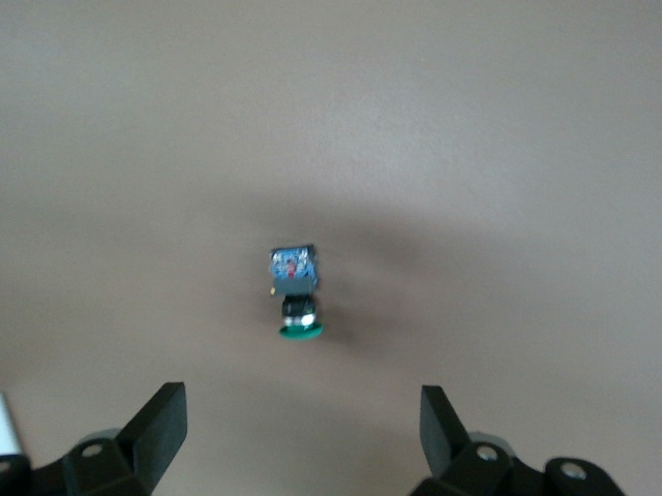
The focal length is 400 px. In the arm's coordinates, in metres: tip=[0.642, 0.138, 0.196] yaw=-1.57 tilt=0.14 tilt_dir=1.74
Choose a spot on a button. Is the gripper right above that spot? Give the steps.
Button: pixel (295, 284)
Spot straight below the gripper: (349, 285)
Offset right in the image ≈ -0.044 m
Offset up in the image ≈ 0.006 m
Image right, in the arm's axes = (cos(yaw), sin(yaw)) = (cos(-1.57), sin(-1.57)) = (0.001, -1.000)
Image up, in the arm's axes = (-sin(yaw), cos(yaw)) = (1.000, 0.001)
Move = offset right × image right + offset up × image up = -0.044 × (0.001, -1.000) + 0.006 × (1.000, 0.001) = (0.006, 0.044) m
New position = tip + move = (0.642, 0.138) + (0.006, 0.044) = (0.648, 0.182) m
Length of the move = √(0.006² + 0.044²) = 0.044 m
Lined up (within 0.02 m)? 0.044 ≥ 0.02, so no
